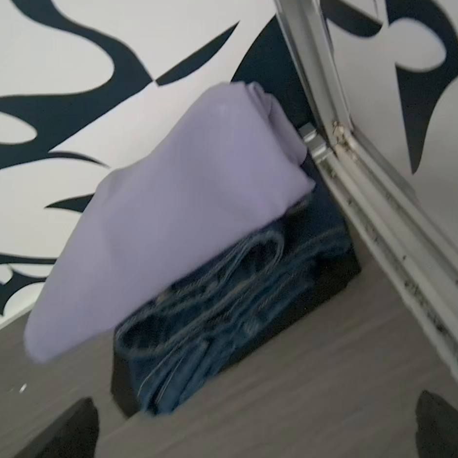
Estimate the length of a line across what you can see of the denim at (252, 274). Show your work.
Real size ~ 19.5 cm
Opposite edges: (131, 381), (334, 203)
Size in the image = sqrt((334 - 131)**2 + (381 - 203)**2) = 270 px
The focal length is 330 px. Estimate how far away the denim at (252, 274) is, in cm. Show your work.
Depth = focal length * real size / size in the image = 330 * 19.5 / 270 = 23.8 cm
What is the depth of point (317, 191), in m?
0.27
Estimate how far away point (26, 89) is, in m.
0.32
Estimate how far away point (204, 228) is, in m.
0.24
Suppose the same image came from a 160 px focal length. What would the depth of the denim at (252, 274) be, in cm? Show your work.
Depth = focal length * real size / size in the image = 160 * 19.5 / 270 = 11.6 cm
